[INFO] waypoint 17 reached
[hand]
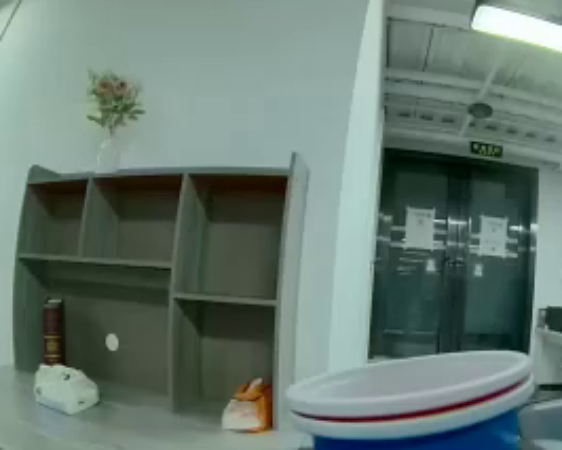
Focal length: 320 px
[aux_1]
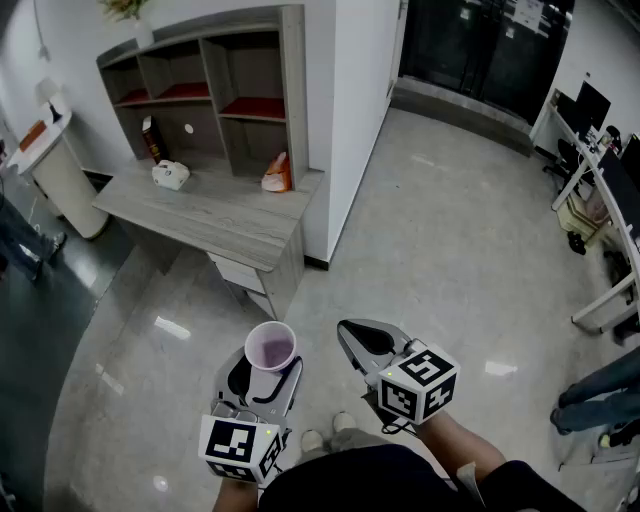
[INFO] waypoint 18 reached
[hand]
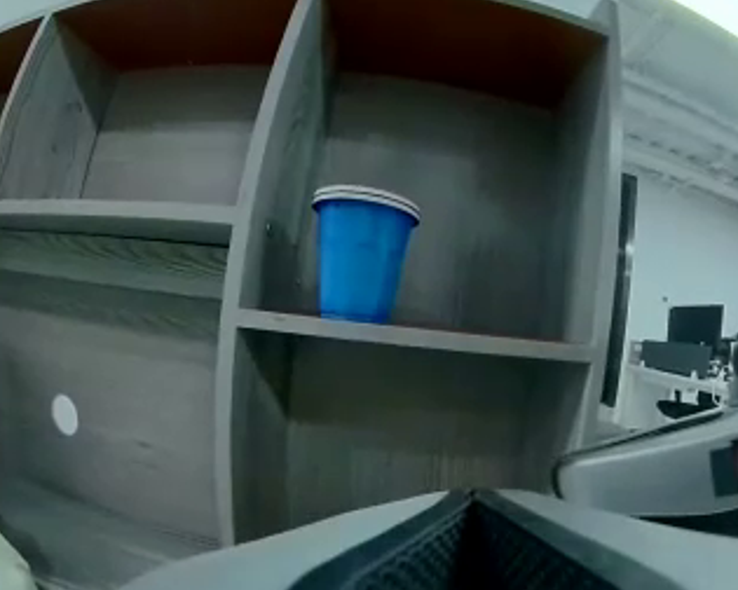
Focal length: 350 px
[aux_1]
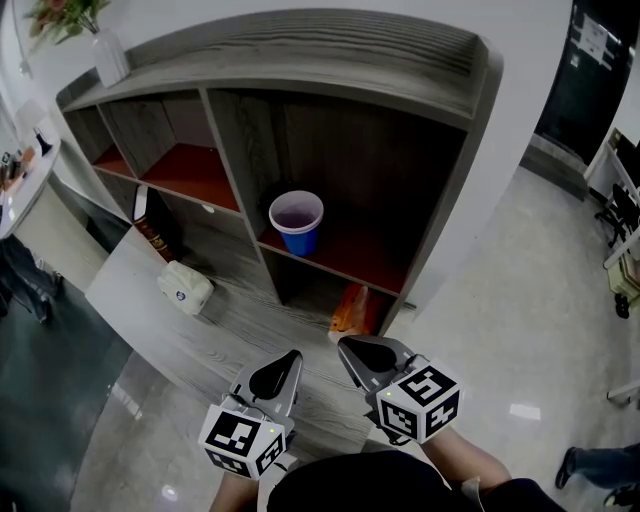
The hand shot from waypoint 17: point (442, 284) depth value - 10.2 ft.
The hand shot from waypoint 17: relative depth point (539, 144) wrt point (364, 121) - 5.3 ft.
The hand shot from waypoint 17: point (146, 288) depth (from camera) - 3.1 ft.
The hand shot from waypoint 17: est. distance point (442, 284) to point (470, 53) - 7.5 ft.
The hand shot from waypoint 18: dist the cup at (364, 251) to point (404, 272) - 0.5 ft.
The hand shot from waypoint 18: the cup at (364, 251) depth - 0.8 ft.
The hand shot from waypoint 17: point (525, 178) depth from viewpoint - 10.0 ft.
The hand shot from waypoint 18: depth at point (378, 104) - 1.2 ft.
